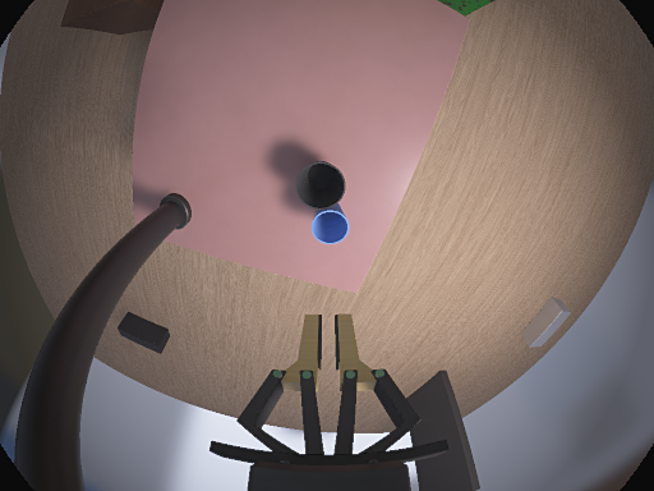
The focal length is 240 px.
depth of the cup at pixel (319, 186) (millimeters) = 478
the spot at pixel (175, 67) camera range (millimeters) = 330
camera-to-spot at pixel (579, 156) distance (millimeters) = 1025
